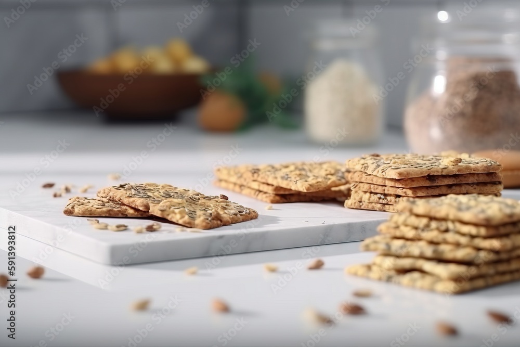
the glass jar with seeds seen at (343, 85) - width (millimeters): 101
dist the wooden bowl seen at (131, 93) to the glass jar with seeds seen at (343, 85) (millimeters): 342
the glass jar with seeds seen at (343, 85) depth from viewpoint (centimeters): 145.1
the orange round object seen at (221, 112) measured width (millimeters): 66
